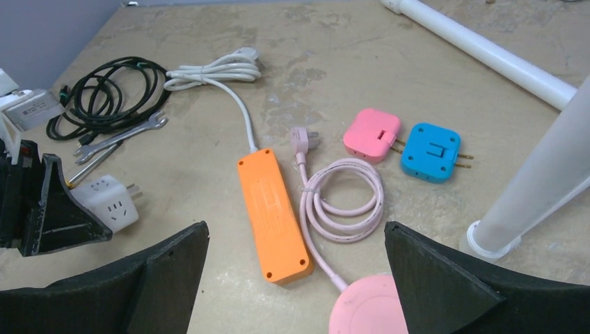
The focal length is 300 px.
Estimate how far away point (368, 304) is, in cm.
27.2
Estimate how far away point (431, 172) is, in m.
0.33
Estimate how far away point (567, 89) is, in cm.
32.3
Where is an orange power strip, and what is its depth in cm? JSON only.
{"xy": [283, 255], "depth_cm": 30.9}
